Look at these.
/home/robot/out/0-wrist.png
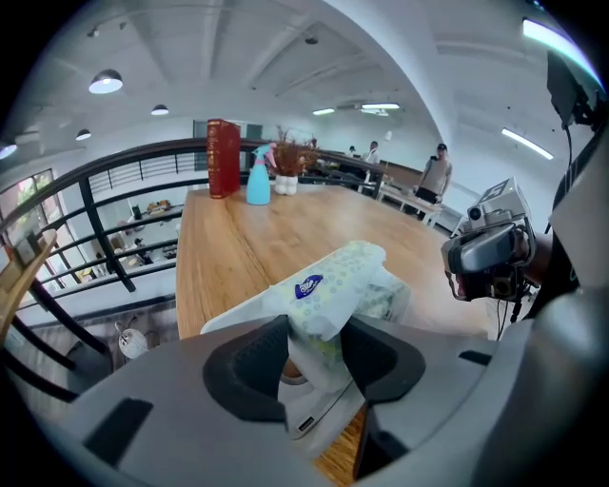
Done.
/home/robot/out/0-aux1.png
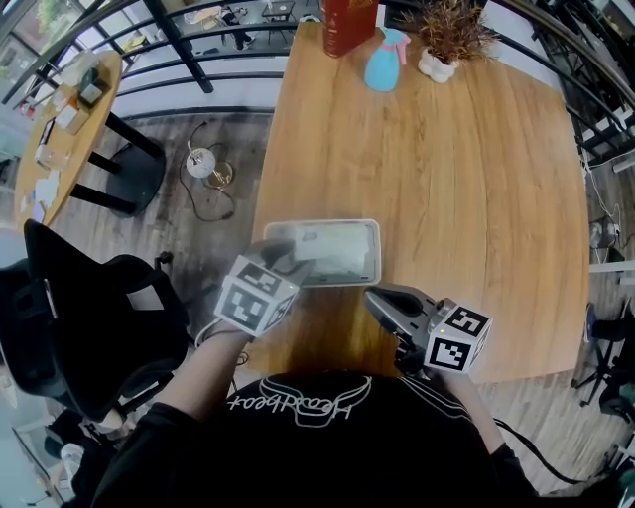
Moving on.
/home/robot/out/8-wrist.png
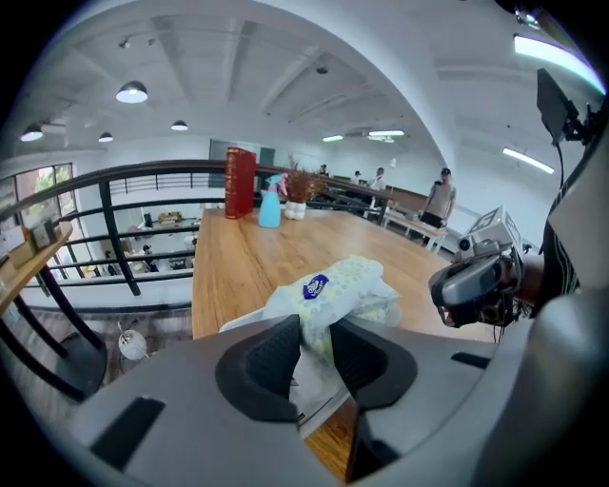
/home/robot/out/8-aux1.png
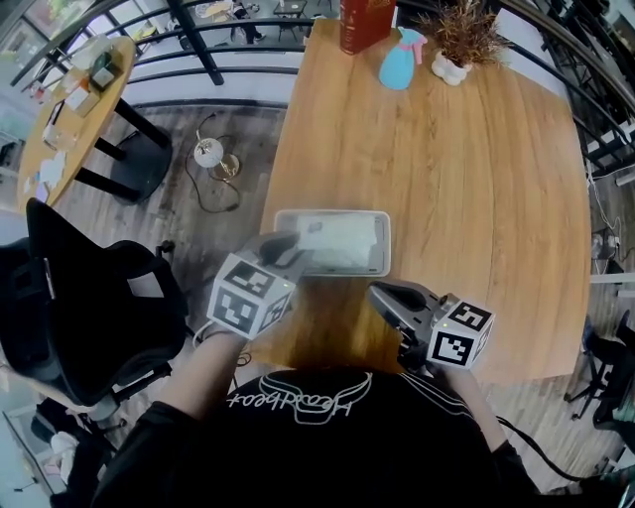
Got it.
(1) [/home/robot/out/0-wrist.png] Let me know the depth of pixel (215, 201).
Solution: ~443 mm
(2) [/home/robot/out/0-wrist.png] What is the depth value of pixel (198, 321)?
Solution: ~139 mm
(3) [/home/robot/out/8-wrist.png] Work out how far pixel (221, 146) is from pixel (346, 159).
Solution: ~4953 mm
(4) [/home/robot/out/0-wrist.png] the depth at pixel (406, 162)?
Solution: ~3566 mm
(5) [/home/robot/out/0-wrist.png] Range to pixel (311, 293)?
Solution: ~97 mm
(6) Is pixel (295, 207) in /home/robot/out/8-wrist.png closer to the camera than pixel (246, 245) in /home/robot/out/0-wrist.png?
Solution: no
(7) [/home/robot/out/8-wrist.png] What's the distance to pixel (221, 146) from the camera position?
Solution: ~4367 mm
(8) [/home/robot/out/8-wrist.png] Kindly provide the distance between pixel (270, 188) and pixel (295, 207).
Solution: ~171 mm
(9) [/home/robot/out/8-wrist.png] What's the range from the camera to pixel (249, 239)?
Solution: ~421 mm
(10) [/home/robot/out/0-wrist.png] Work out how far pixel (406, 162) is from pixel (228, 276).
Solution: ~5212 mm
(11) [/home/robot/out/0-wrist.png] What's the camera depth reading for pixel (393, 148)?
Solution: ~3693 mm
